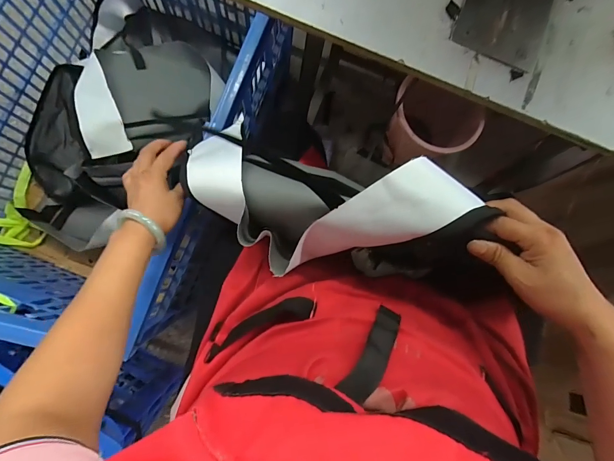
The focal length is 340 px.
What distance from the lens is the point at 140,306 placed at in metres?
0.507

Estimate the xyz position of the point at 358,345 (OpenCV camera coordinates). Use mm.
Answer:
(45, 101, 303)

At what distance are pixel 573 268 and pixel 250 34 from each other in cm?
55.6

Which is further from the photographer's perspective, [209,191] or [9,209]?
[9,209]

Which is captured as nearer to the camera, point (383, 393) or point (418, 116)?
point (383, 393)

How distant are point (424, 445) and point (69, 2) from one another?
3.910 ft

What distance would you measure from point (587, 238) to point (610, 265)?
0.071 m

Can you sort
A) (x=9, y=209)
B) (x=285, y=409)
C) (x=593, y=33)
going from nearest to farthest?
(x=285, y=409), (x=593, y=33), (x=9, y=209)

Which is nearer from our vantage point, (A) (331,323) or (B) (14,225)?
(A) (331,323)

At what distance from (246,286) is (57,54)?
3.098 feet

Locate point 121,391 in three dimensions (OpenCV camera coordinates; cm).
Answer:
(-39.9, 34.6, 73.9)

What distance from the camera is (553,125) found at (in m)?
0.364

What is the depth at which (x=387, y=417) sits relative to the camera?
20.0 centimetres

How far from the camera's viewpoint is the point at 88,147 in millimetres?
732

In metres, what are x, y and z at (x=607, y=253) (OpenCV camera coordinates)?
(0.507, 0.039, 0.580)

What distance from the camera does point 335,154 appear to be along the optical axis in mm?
1015

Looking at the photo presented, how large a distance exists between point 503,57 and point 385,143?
0.562 meters

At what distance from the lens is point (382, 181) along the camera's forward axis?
1.034 feet

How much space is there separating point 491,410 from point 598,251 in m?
0.458

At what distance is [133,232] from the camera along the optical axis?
41.3cm

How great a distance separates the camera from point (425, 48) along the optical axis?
369mm

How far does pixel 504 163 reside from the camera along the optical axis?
2.094 feet

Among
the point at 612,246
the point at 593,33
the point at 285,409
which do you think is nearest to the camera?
the point at 285,409
